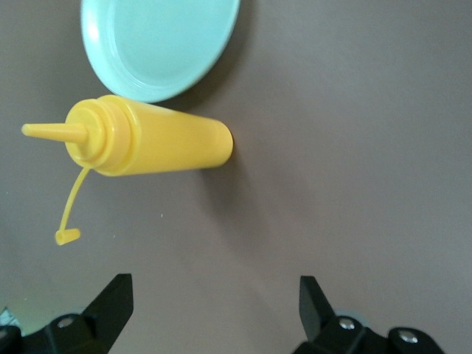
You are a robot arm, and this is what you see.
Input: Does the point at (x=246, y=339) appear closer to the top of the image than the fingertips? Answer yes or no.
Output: No.
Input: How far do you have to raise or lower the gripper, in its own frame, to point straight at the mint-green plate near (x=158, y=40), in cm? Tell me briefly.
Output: It's 19.0cm up in the gripper's frame.
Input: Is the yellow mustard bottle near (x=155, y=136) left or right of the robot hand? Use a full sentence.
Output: In the photo, the yellow mustard bottle near (x=155, y=136) is found to the left of the gripper.
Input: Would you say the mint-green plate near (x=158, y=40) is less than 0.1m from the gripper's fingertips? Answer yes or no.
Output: No.
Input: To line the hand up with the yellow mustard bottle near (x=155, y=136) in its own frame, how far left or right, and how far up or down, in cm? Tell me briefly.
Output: Move the gripper 3.9cm left and 8.3cm up.
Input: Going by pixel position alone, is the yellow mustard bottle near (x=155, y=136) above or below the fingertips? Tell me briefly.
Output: In the photo, the yellow mustard bottle near (x=155, y=136) is above the fingertips.
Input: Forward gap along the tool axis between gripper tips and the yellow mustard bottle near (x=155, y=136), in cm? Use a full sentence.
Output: To be level with the yellow mustard bottle near (x=155, y=136), the gripper must still advance 2.0cm.
